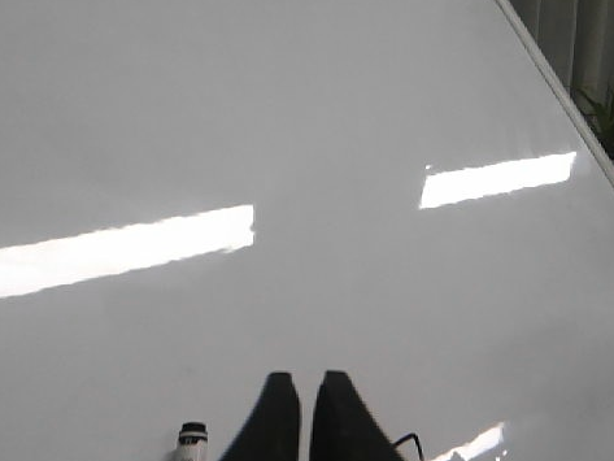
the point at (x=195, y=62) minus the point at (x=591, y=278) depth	-7.5 centimeters
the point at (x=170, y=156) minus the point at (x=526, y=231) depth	-11.8 centimeters
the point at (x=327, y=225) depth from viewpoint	46.4 centimeters
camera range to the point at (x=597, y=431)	47.6 centimeters
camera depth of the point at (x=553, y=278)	53.7 centimeters
